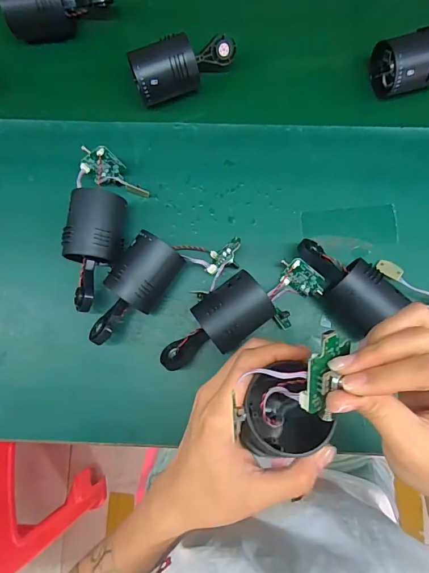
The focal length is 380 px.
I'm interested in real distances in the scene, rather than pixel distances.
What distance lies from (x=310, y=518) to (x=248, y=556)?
0.067m

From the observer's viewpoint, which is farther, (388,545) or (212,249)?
(212,249)

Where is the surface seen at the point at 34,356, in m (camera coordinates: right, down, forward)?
(-0.195, 0.076, 0.411)

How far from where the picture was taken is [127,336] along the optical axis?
410mm

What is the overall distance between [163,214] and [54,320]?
17.0 cm

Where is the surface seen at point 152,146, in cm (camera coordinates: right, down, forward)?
(-7.0, -15.7, 42.7)

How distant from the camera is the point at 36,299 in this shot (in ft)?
1.369

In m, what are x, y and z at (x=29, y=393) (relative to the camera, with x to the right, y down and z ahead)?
(-0.200, 0.115, 0.411)

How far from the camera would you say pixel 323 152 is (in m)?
0.419

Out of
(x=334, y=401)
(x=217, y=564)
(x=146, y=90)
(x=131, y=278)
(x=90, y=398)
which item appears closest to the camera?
(x=334, y=401)

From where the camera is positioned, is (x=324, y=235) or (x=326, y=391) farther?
(x=324, y=235)

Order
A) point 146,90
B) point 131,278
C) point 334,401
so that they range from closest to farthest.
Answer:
point 334,401
point 131,278
point 146,90

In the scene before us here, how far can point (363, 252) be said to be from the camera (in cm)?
40.3

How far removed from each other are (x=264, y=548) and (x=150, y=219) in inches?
12.32

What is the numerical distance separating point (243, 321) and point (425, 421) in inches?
6.73

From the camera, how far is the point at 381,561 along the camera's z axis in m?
0.238

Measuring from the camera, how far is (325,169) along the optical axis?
0.415 metres

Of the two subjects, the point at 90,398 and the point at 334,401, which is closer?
the point at 334,401

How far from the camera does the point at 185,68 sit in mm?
401

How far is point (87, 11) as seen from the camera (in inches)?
17.56

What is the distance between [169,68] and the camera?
0.396 m

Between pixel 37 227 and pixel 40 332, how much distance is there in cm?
11.6

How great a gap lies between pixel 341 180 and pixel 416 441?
291 mm
